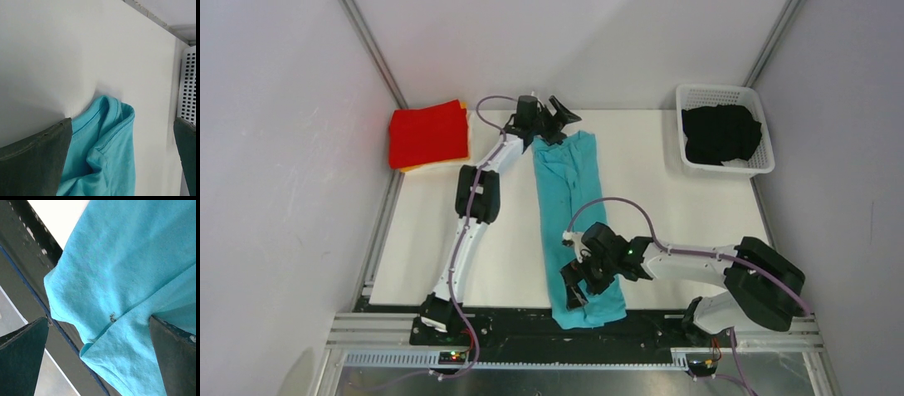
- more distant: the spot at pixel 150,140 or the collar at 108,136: spot at pixel 150,140
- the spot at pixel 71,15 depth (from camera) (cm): 14
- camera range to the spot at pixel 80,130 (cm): 16
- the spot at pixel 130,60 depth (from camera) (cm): 23
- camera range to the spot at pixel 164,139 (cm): 40
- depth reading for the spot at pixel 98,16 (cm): 17
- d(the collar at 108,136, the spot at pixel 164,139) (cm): 28
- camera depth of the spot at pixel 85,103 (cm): 17
